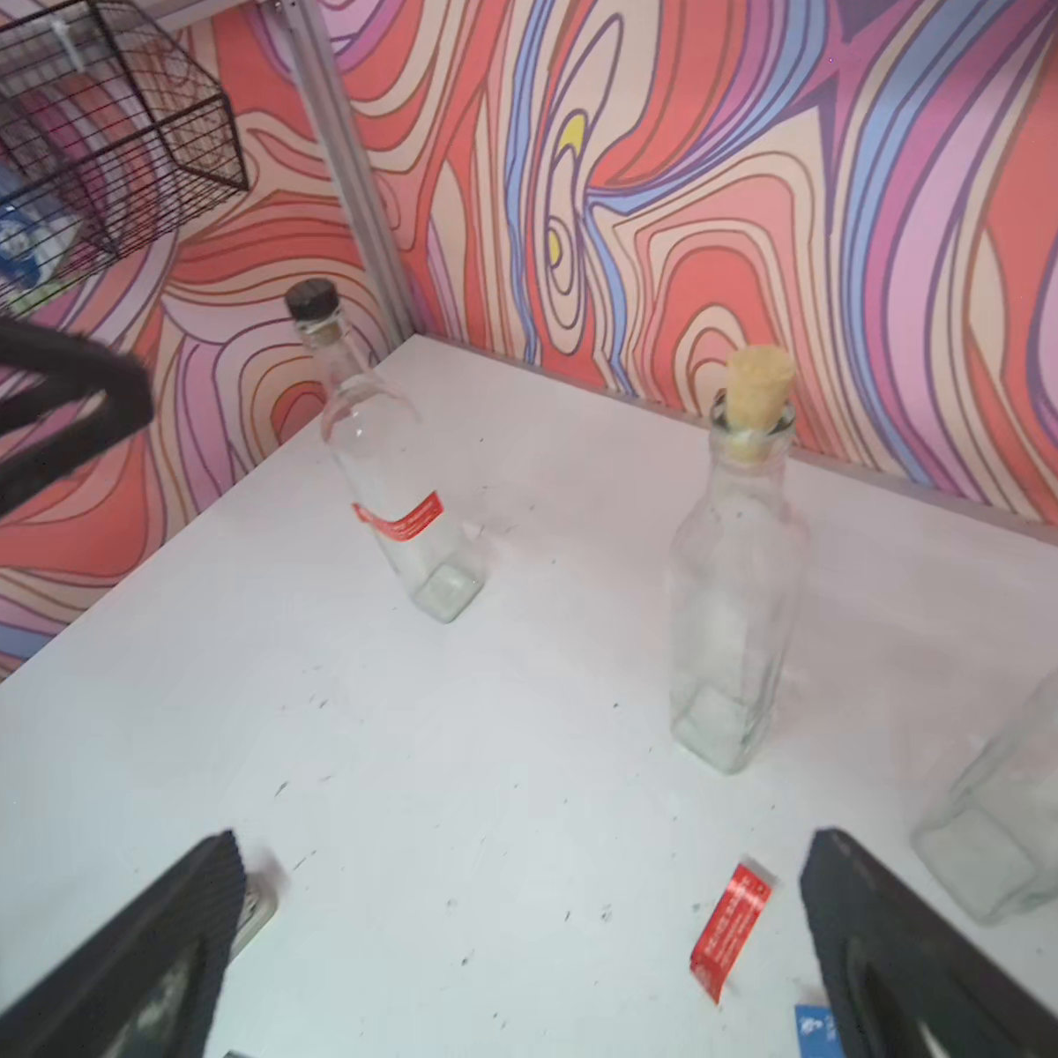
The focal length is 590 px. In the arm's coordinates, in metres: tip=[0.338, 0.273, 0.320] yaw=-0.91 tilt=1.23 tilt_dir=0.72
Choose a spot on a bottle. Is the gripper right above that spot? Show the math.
Bottle: at (371, 424)
Spot straight below the gripper: (621, 1057)
Error right in the picture ≈ -0.121 m
Error up in the picture ≈ 0.278 m
Picture right, in the arm's axes = (cos(yaw), sin(yaw)) = (cos(-0.91), sin(-0.91)) = (0.614, -0.790)
Picture up, in the arm's axes = (-sin(yaw), cos(yaw)) = (0.790, 0.614)
Move = error right · picture right + error up · picture up = -0.121 · (0.614, -0.790) + 0.278 · (0.790, 0.614) = (0.145, 0.266) m
Target = tip + move = (0.338, 0.273) + (0.145, 0.266) = (0.483, 0.539) m
Distance to move = √(0.145² + 0.266²) = 0.303 m
Lined up (within 0.02 m)? 0.303 ≥ 0.02, so no
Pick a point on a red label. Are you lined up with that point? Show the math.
Red label: at (741, 905)
Spot straight below the gripper: (621, 1057)
Error right in the picture ≈ 0.075 m
Error up in the picture ≈ 0.063 m
Picture right, in the arm's axes = (cos(yaw), sin(yaw)) = (cos(-0.91), sin(-0.91)) = (0.614, -0.790)
Picture up, in the arm's axes = (-sin(yaw), cos(yaw)) = (0.790, 0.614)
Move = error right · picture right + error up · picture up = 0.075 · (0.614, -0.790) + 0.063 · (0.790, 0.614) = (0.096, -0.021) m
Target = tip + move = (0.338, 0.273) + (0.096, -0.021) = (0.434, 0.252) m
Distance to move = √(0.096² + (-0.021)²) = 0.098 m
Lined up (within 0.02 m)? 0.098 ≥ 0.02, so no
